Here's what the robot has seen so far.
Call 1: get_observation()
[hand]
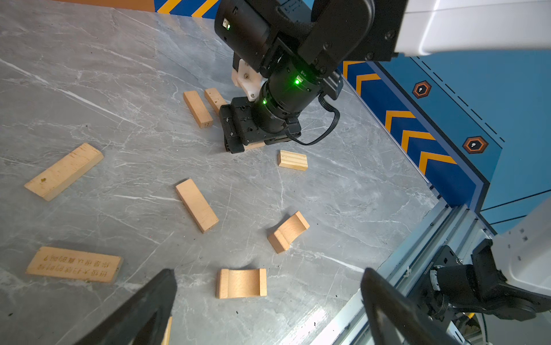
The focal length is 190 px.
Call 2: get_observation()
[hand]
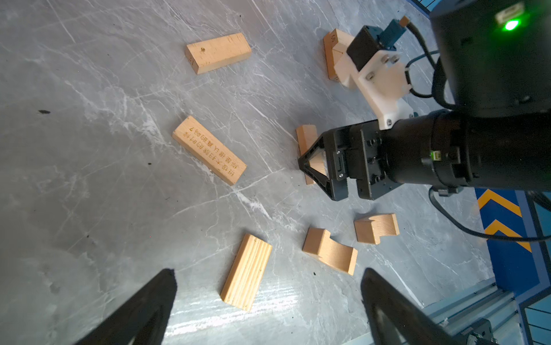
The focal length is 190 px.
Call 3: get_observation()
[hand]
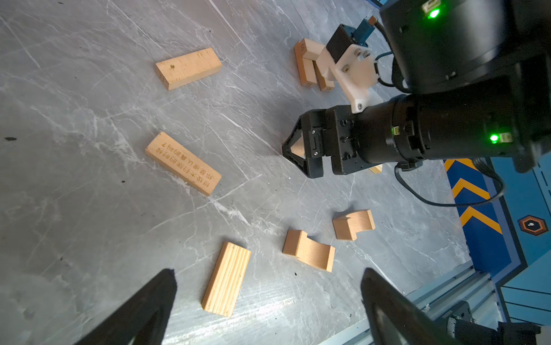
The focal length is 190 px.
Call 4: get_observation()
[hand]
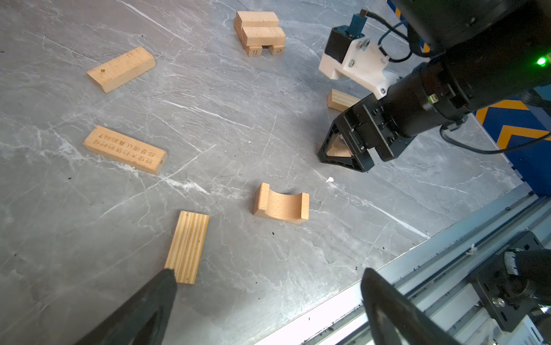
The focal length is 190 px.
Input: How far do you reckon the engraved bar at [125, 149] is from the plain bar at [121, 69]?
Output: roughly 11.0 cm
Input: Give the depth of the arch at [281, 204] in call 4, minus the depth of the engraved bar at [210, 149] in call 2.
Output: 4.2 cm
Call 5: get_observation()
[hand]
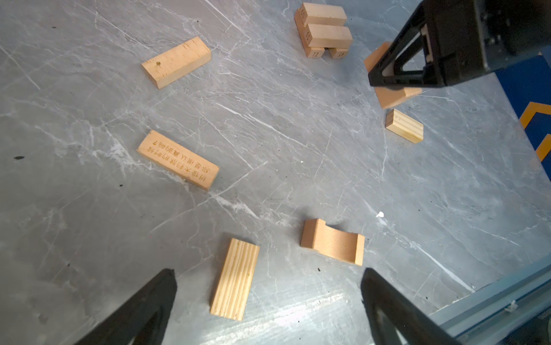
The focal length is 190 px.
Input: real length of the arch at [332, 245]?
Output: roughly 6.6 cm
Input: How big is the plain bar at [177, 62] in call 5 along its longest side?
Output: roughly 7.5 cm
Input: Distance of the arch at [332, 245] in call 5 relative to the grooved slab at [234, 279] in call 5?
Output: roughly 11.2 cm
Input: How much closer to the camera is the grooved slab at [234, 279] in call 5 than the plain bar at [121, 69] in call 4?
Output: 6.7 cm
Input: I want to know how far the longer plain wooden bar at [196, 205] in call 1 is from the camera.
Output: roughly 27.8 cm
